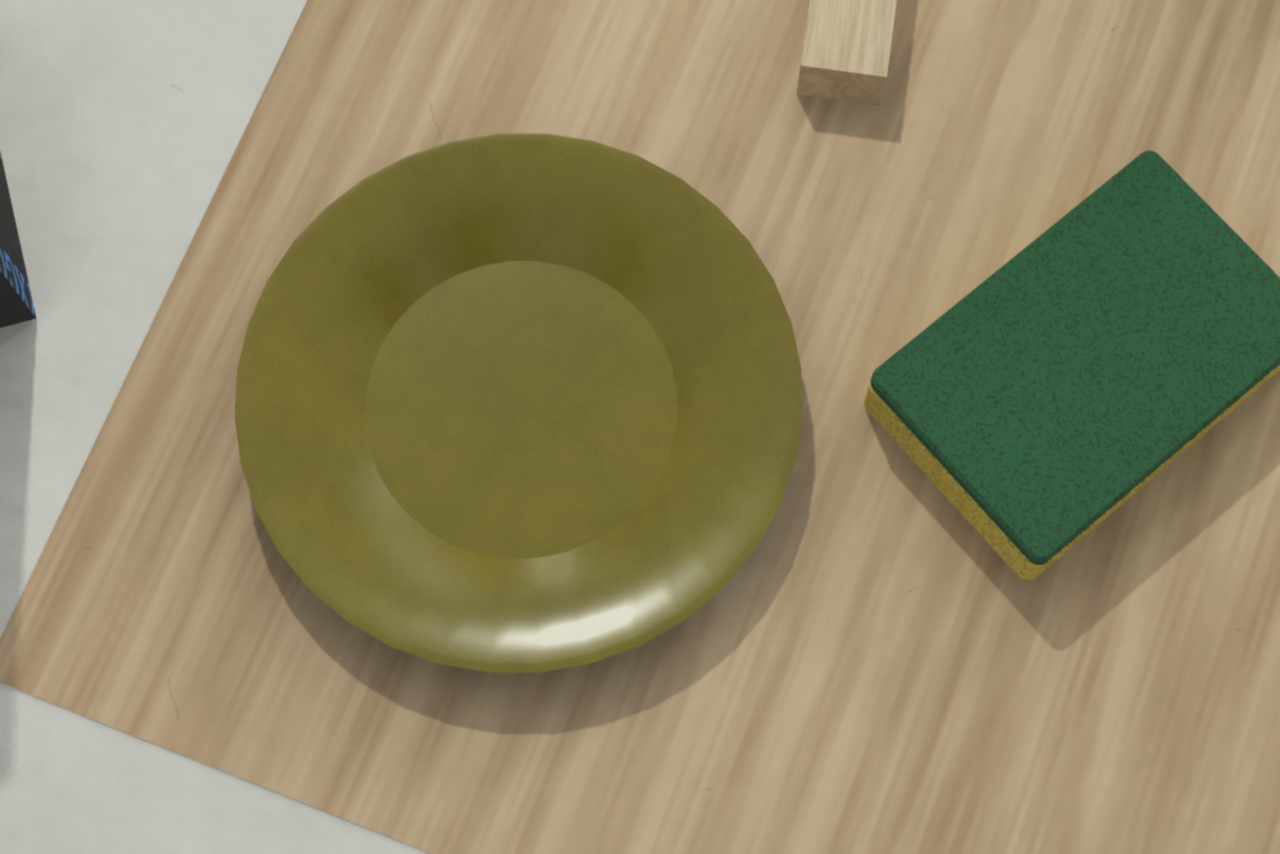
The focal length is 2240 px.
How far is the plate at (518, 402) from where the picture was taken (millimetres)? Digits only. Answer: 633
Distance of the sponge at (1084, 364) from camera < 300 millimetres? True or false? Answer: False
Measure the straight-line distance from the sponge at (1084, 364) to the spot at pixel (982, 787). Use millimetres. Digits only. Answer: 118
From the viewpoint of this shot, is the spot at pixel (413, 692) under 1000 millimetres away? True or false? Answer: True
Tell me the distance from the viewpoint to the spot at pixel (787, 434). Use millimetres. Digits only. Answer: 617
